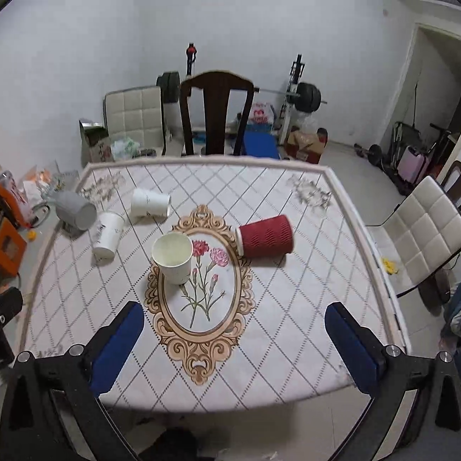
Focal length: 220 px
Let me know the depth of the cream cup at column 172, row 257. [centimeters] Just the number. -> 38.3
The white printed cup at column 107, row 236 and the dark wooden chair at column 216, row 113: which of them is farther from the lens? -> dark wooden chair
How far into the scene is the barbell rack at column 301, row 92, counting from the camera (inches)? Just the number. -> 64.5
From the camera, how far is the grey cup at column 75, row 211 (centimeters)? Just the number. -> 42.1
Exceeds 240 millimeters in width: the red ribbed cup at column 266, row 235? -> No.
